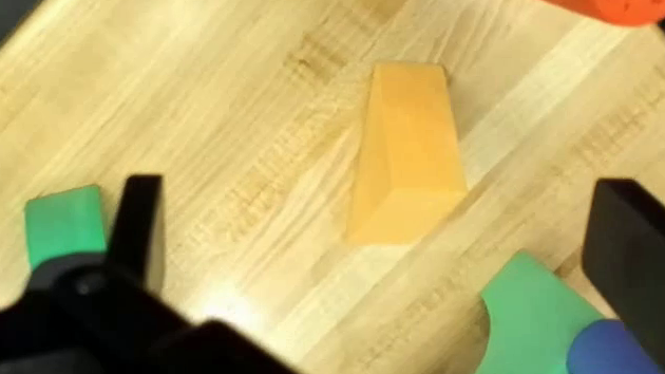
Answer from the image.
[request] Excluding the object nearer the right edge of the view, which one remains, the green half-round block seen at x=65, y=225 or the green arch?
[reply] the green half-round block
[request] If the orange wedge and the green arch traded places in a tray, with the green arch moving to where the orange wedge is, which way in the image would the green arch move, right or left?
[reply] left
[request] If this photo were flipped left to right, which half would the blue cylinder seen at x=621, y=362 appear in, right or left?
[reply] left
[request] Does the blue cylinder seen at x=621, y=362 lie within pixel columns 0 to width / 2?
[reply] no
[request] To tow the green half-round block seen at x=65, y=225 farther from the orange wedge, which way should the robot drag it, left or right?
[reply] left
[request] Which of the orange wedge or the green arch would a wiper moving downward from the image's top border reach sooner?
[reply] the orange wedge
